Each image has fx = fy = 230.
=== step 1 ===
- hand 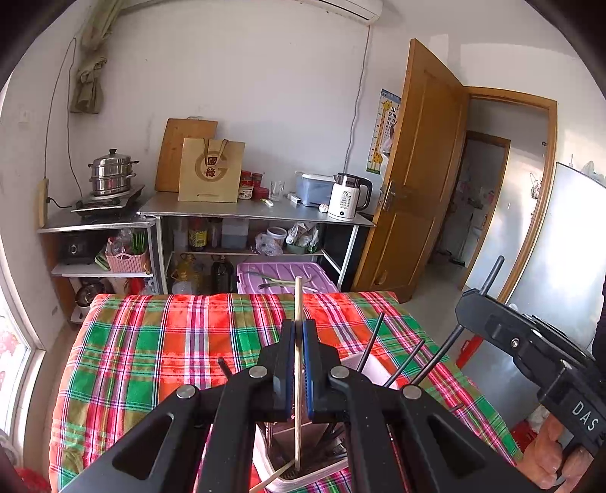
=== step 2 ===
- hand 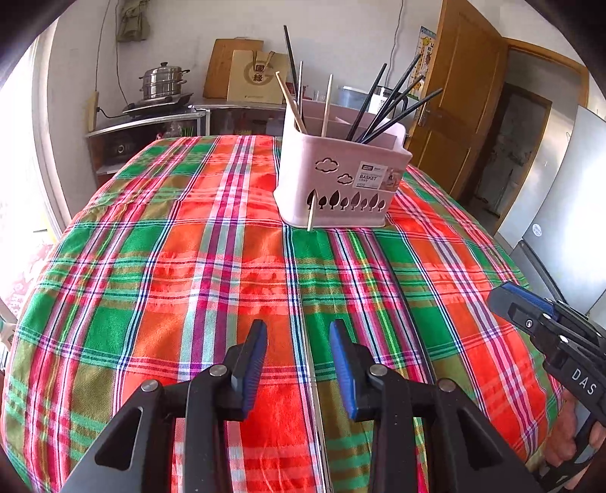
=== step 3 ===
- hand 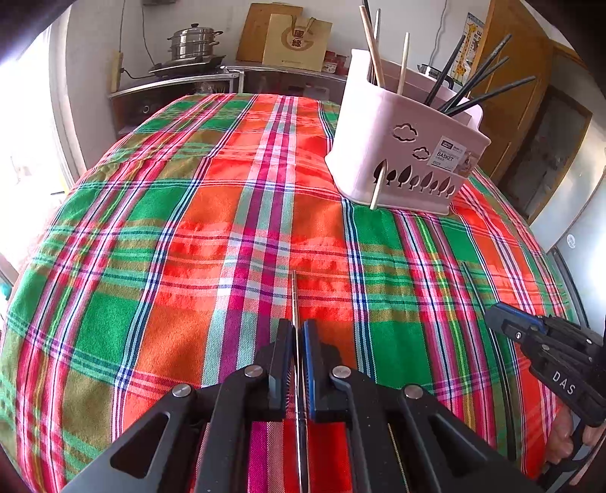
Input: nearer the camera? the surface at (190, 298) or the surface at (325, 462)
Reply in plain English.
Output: The surface at (325, 462) is closer to the camera.
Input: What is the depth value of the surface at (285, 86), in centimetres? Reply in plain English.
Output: Approximately 106.6 centimetres.
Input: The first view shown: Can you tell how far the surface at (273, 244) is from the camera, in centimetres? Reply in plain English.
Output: Depth: 143.2 centimetres.
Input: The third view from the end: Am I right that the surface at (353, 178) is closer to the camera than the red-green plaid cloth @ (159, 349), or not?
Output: nope
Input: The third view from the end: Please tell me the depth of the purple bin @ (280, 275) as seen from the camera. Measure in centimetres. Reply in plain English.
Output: Around 134.7 centimetres.
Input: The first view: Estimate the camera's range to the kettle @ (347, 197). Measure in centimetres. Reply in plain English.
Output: 112.8 centimetres.
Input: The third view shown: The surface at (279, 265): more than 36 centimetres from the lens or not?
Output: nope
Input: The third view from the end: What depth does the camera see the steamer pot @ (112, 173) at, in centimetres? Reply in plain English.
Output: Around 77.3 centimetres.
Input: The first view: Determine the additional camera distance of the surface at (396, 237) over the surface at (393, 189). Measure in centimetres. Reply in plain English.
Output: Looks like 22.4 centimetres.
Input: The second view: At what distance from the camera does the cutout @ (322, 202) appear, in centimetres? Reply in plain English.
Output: 26.5 centimetres, roughly.
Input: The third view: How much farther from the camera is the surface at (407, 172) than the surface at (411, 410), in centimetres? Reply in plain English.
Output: Roughly 13.2 centimetres farther from the camera.
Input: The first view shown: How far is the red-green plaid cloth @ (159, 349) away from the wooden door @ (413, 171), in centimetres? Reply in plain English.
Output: approx 146.7 centimetres
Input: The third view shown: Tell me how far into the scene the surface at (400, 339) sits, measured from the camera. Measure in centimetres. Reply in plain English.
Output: Estimated at 13.3 centimetres.
